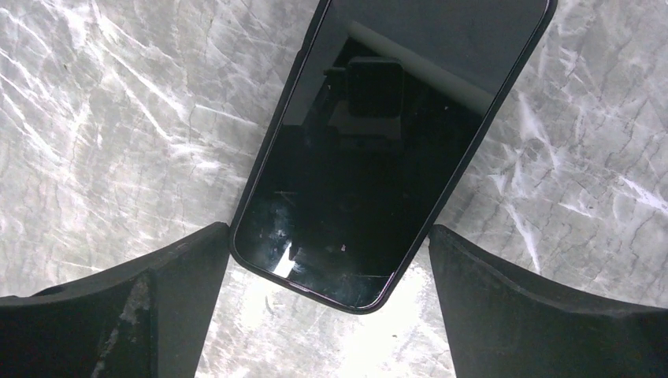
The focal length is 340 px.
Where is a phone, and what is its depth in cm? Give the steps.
Location: (406, 67)
Edges: (291, 72), (463, 170)
Apparent span = √((463 − 291)² + (170 − 72)²) = 198 px
Physical span ≈ 7.9 cm
Depth = focal length × physical span / apparent span = 340 × 7.9 / 198 = 13.6 cm
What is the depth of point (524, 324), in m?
0.069
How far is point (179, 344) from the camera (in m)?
0.104
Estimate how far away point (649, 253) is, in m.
0.151
